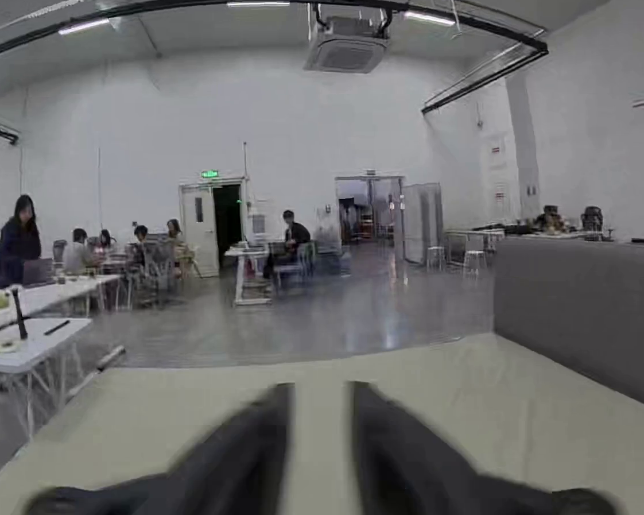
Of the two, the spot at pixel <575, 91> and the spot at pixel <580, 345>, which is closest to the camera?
the spot at pixel <580, 345>
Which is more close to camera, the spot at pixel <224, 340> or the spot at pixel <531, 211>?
the spot at pixel <224, 340>
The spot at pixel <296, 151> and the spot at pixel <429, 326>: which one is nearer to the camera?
the spot at pixel <429, 326>
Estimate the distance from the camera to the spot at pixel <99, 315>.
13 feet
